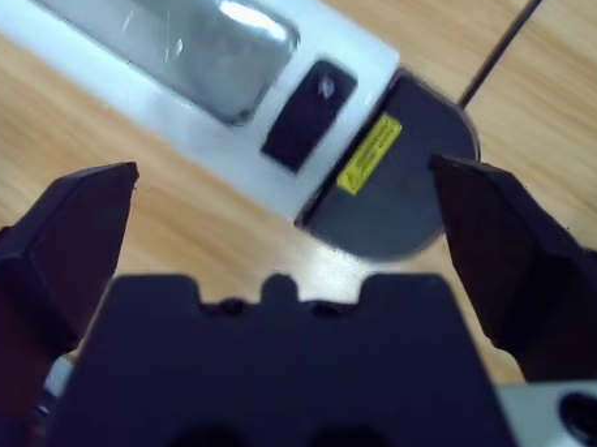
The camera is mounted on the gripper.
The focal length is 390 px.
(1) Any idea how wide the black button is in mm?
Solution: 20 mm.
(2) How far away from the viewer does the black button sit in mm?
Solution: 157 mm.
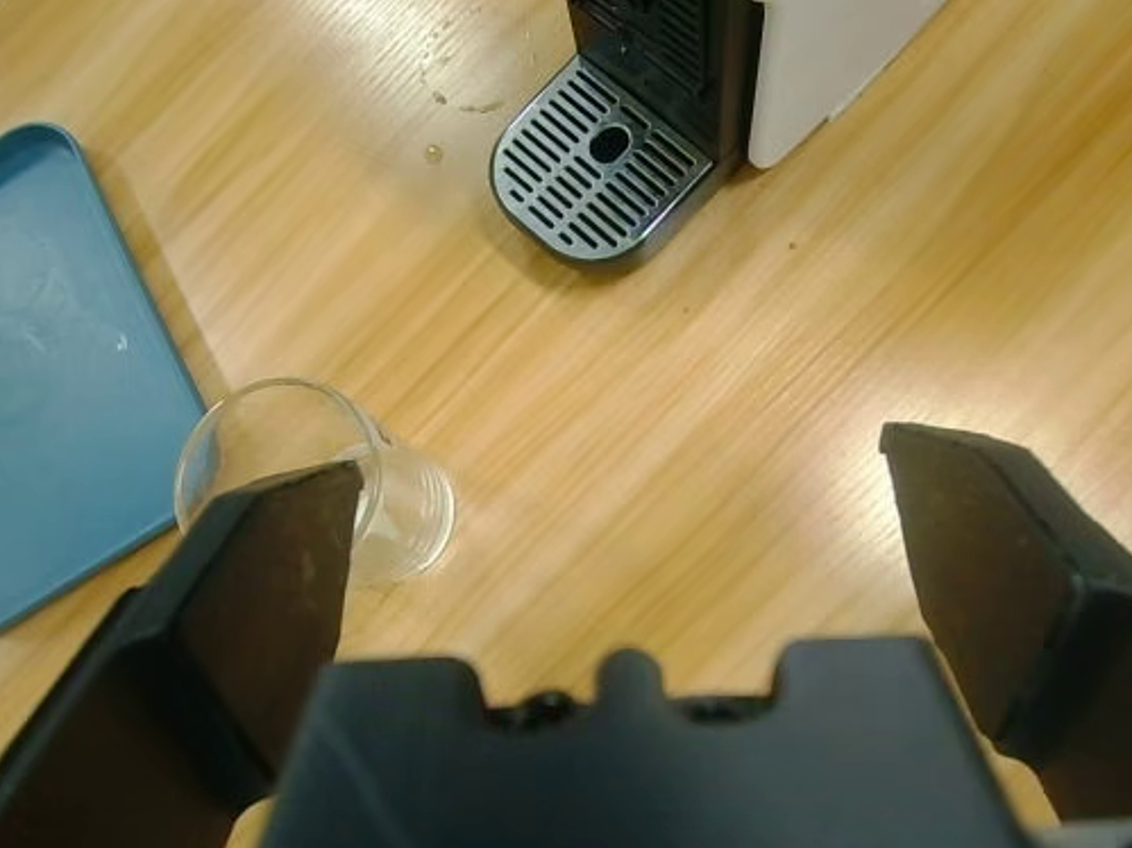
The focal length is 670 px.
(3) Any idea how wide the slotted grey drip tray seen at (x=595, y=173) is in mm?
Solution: 86 mm.
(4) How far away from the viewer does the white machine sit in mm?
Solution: 226 mm.
